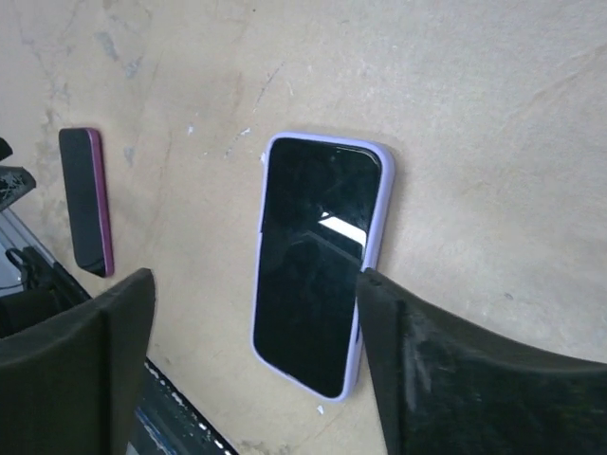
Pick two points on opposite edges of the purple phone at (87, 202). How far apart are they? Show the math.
True span ≈ 14.4 cm
Edge pixels: (78, 127), (96, 274)
Span in the image = sqrt((96 - 78)^2 + (274 - 127)^2) = 148 px
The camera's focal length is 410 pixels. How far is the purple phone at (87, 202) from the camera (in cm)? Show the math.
Distance = focal length * true span / span in the image = 410 * 14.4 / 148 = 39.9 cm
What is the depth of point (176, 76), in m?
0.298
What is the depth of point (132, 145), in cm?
34.9
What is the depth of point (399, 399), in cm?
10.4
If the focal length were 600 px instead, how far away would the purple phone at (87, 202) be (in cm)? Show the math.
Distance = focal length * true span / span in the image = 600 * 14.4 / 148 = 58.4 cm
